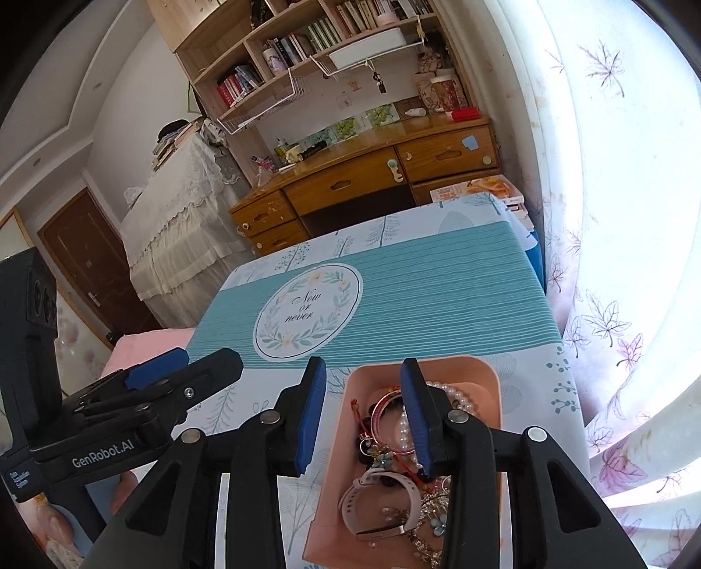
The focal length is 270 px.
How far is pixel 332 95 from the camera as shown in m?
1.107

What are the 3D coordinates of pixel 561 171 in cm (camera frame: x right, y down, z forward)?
(35.0, -22.7, 33.2)

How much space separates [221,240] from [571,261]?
1.415 meters

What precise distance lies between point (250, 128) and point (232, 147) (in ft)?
0.743

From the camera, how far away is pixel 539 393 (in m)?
0.185

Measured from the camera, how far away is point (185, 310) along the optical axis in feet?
5.377

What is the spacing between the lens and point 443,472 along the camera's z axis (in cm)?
6.4

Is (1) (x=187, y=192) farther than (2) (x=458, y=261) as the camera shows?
Yes

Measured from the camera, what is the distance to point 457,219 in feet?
1.363

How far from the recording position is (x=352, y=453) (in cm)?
20.5

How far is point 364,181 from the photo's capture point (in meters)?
0.920

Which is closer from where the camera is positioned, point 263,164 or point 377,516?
point 377,516

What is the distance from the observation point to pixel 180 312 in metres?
1.681

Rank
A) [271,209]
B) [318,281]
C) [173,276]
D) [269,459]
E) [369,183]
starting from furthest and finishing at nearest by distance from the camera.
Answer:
[173,276] > [271,209] > [369,183] > [318,281] > [269,459]

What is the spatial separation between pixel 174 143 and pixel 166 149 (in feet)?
0.339

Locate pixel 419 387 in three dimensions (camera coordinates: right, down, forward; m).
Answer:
(0.021, 0.032, 0.094)

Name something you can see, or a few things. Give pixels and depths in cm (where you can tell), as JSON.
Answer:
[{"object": "pink bangle", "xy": [386, 409]}, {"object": "pale-strapped watch", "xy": [381, 499], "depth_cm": 17.6}, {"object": "pink open box", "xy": [482, 366], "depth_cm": 19.0}, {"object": "pearl strand", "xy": [458, 396]}]

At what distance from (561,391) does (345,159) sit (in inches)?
37.21
